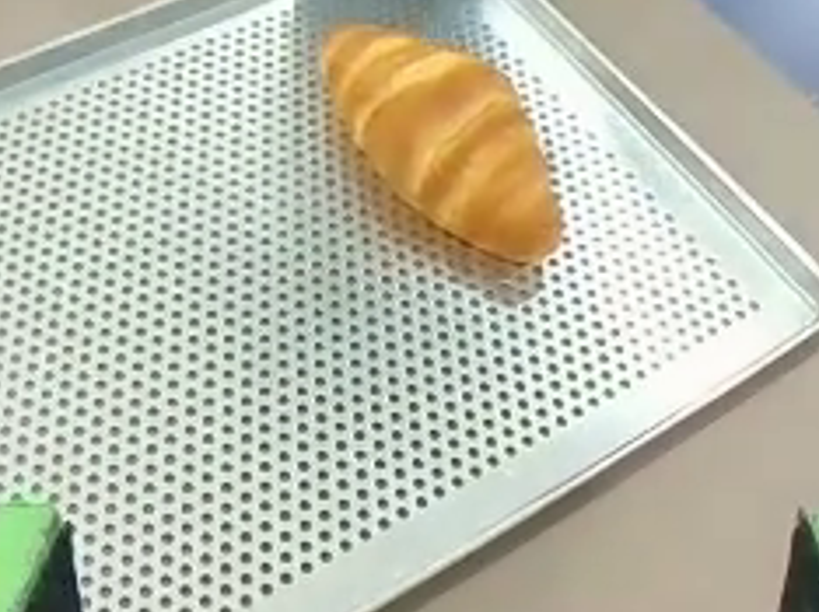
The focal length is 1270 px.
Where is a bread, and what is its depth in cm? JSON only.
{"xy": [439, 124], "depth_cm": 51.4}
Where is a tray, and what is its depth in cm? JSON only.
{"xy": [103, 274], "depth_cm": 50.7}
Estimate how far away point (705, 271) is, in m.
0.533
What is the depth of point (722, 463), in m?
0.474
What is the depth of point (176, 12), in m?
0.602
